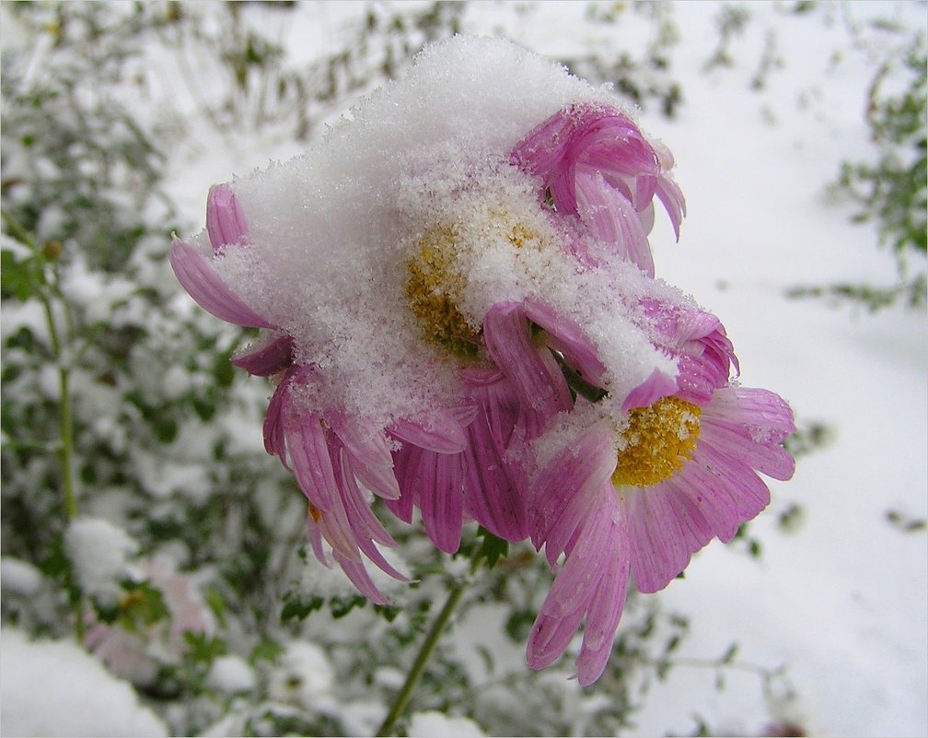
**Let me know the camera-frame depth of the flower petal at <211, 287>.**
17.9 centimetres.

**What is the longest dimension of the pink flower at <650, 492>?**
6.7 centimetres.

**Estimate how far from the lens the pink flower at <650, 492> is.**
19.3 centimetres.

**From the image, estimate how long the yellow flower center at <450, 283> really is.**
2.6 centimetres.

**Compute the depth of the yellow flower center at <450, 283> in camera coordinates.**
17.3 centimetres.

